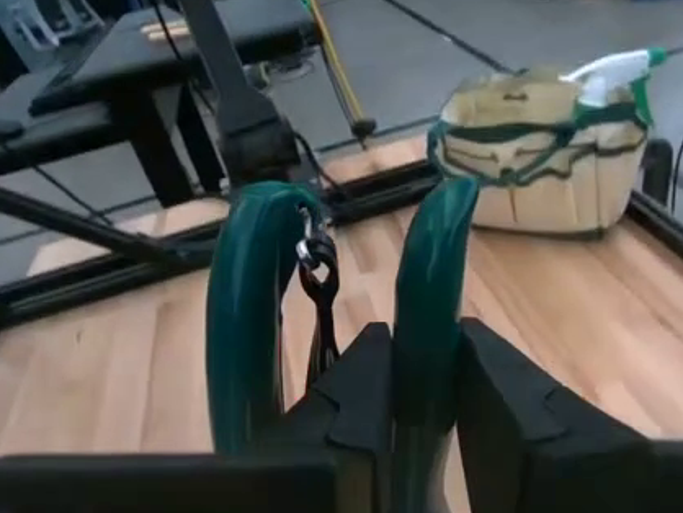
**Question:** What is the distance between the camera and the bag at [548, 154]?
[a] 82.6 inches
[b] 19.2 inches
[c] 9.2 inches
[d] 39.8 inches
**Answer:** [b]

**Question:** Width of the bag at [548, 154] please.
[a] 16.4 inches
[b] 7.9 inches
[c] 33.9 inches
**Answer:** [b]

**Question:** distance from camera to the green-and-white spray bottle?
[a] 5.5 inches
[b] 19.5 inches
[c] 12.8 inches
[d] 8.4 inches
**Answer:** [b]

